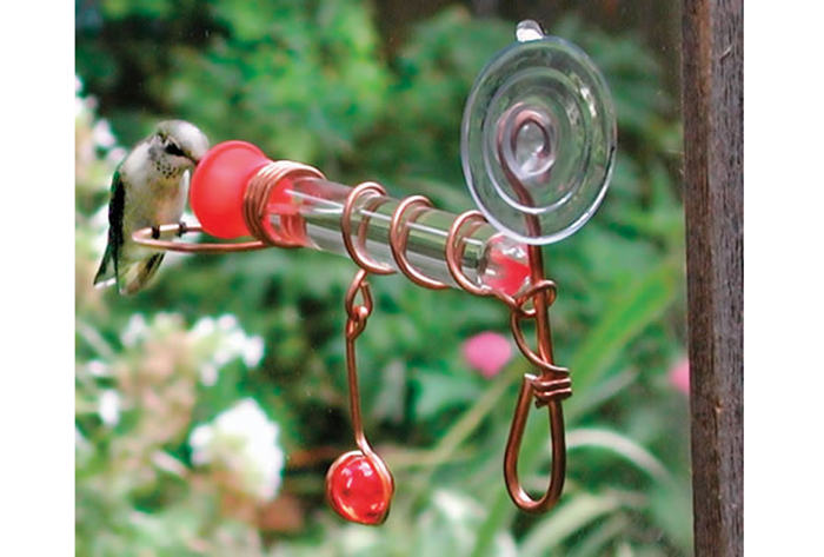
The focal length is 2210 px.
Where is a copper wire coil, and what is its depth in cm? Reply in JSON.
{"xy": [263, 198], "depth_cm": 73.7}
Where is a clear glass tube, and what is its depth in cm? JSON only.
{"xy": [423, 244], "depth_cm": 67.3}
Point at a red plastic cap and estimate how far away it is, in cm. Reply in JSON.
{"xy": [224, 187], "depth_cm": 75.0}
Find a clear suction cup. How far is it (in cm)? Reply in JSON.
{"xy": [538, 139], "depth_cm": 64.2}
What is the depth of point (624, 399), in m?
0.725
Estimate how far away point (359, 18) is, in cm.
77.7
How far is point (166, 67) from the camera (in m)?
0.832
